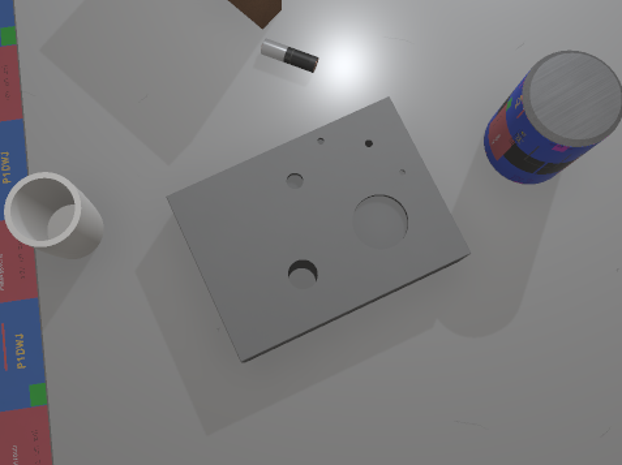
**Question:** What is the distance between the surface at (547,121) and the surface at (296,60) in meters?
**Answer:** 0.22

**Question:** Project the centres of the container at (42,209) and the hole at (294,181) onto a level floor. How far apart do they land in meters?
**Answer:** 0.19

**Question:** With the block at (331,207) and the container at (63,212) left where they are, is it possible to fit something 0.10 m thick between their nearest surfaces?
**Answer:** no

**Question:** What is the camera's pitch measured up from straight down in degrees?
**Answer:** 12

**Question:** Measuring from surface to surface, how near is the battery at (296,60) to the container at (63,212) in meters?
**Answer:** 0.20

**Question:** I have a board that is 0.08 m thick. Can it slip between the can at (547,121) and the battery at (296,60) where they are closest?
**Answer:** yes

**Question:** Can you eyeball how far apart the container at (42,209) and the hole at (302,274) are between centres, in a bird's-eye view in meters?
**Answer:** 0.20

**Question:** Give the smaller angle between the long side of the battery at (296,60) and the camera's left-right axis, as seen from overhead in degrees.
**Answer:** 21

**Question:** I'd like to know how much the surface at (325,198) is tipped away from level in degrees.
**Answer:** 0

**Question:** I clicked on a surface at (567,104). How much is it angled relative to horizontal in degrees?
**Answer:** 0

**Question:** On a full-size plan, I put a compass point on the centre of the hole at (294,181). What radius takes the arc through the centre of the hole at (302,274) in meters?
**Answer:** 0.08

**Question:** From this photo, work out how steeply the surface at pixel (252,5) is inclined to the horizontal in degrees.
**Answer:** 90

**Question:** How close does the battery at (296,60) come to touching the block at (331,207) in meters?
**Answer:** 0.06

